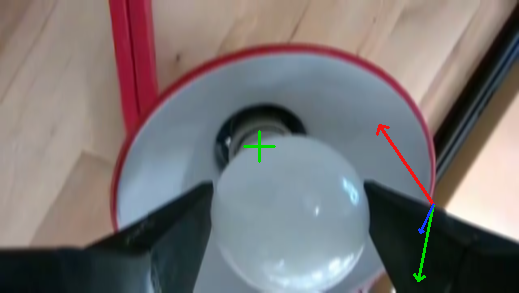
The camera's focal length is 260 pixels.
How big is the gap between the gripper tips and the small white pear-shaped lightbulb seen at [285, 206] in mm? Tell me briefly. 21 mm away.
